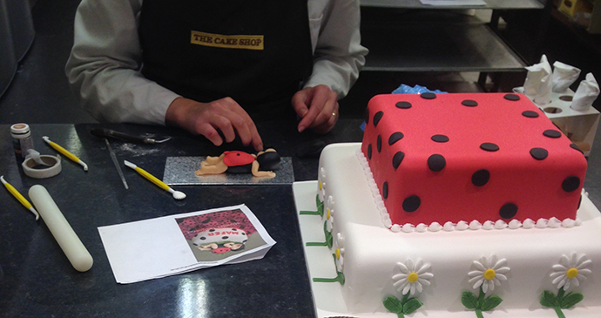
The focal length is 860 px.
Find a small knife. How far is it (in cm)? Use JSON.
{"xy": [124, 136], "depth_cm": 157.8}
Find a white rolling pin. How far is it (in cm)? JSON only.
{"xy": [61, 229], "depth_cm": 131.3}
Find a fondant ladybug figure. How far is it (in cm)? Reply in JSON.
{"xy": [241, 164], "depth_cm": 149.9}
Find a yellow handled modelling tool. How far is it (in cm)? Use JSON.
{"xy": [156, 180], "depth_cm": 145.6}
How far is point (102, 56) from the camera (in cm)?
169.4
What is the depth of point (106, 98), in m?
1.669
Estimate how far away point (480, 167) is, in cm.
119.3
